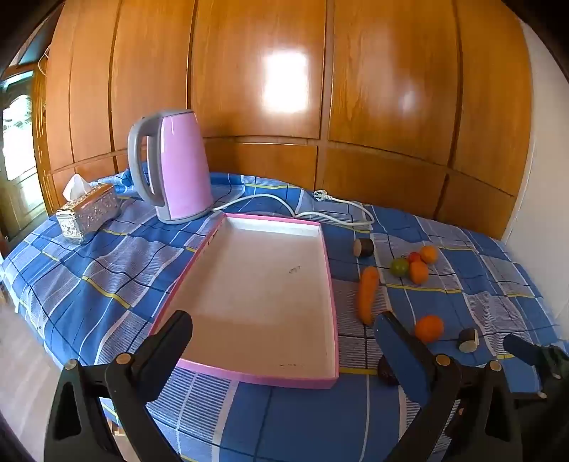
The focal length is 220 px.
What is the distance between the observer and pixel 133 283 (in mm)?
276

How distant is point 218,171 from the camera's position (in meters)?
0.600

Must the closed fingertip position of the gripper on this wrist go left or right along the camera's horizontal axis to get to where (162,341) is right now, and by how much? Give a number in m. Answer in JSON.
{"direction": "left", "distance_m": 0.049}

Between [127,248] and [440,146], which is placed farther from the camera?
[440,146]

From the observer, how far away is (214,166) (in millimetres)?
593

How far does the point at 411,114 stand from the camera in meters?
0.418

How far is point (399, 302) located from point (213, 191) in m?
0.530

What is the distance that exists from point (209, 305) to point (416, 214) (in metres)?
0.611

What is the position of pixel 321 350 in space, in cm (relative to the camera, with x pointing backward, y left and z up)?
(-21.6, -4.2, -11.2)

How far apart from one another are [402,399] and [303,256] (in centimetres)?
26.0

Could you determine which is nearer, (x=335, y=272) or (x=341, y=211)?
(x=335, y=272)

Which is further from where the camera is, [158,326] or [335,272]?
[335,272]

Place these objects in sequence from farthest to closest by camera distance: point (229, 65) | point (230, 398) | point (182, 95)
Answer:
point (182, 95), point (229, 65), point (230, 398)

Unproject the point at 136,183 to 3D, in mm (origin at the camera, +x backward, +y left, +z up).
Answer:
(-325, 270, 117)

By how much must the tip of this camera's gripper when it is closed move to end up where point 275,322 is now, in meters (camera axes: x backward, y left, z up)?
(-0.115, 0.008, -0.053)

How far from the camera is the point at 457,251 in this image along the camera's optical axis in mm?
401

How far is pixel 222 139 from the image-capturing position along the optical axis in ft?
1.791

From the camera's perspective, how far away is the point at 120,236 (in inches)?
15.66

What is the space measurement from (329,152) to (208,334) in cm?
50.6

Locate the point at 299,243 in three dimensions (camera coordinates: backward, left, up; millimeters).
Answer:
(-390, -30, 6)

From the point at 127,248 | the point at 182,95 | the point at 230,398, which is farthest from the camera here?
the point at 182,95

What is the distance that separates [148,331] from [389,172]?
0.628m

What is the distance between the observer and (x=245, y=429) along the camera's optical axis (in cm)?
14.2

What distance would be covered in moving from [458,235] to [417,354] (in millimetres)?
607

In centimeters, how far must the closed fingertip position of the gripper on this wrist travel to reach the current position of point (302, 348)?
11.7

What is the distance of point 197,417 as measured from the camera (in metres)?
0.144

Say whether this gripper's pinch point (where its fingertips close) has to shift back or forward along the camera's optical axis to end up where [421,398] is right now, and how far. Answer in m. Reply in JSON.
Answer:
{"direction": "back", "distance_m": 0.078}
